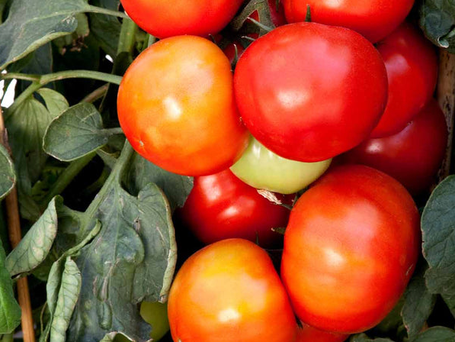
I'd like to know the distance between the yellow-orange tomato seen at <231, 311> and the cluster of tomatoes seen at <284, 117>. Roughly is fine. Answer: Around 113mm, point to point.
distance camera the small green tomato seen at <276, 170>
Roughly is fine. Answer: I'd estimate 539mm.
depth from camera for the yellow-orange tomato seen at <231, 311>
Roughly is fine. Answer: Roughly 538mm from the viewpoint.
